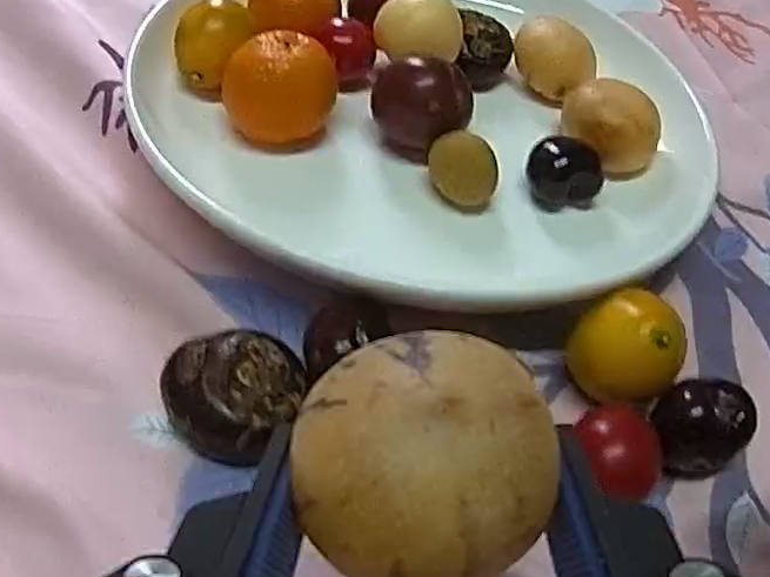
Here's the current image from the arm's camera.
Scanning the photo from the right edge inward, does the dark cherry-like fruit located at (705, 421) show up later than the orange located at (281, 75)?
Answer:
no
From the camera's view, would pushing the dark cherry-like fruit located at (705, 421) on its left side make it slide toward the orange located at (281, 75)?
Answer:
no
